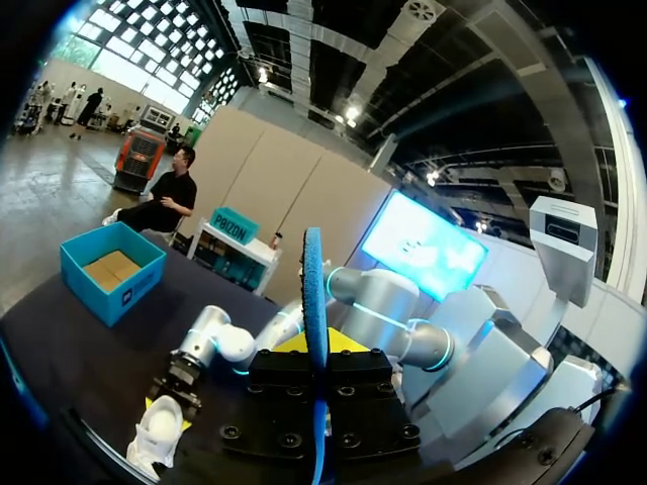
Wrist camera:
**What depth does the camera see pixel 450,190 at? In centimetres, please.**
About 598.4 cm

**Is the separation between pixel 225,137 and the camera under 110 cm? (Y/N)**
N

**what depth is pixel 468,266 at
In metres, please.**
About 1.495 m

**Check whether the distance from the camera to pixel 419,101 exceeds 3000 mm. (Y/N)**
Y

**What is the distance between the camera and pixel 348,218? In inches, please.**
About 85.3 in

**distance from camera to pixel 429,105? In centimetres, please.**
About 351.5 cm

